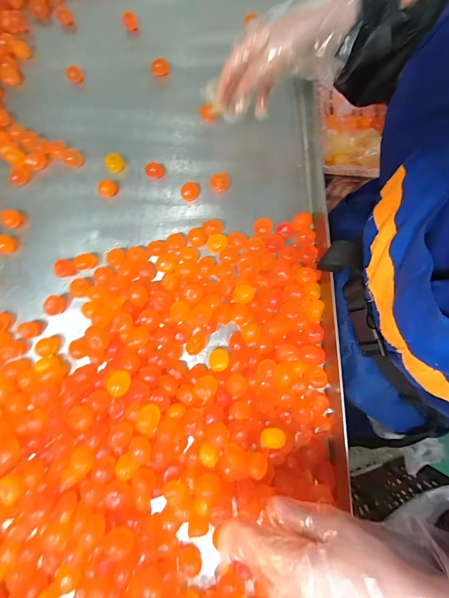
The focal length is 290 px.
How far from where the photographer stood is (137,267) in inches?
14.98

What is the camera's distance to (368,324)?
0.987 ft

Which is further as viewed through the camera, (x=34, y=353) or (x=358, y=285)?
(x=34, y=353)

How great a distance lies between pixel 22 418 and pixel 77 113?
0.436 meters

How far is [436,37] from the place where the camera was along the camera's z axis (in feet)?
0.761

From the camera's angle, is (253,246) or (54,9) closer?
(253,246)

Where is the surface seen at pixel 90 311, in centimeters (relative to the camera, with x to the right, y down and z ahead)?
(-17.1, 1.1, 37.2)

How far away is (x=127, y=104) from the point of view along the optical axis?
427 mm

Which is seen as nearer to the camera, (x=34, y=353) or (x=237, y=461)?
(x=237, y=461)

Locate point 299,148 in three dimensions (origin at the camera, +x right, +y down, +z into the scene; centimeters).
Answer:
(10.9, -22.5, 40.7)

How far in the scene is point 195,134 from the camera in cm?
42.1

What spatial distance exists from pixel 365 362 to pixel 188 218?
0.283 meters

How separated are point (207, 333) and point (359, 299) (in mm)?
179

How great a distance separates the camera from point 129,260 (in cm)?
37.8

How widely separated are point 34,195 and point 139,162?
158 millimetres

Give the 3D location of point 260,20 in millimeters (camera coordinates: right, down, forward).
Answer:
(38, -303, 284)

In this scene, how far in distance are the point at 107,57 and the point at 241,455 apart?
23.68 inches

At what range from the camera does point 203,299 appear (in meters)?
0.367

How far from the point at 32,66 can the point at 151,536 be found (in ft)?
2.217

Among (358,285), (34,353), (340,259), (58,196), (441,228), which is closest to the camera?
(441,228)

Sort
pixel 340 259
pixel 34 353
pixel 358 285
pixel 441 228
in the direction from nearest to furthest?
pixel 441 228 → pixel 340 259 → pixel 358 285 → pixel 34 353

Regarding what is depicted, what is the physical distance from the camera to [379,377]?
32.8cm

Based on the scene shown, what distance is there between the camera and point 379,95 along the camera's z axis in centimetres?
32.3
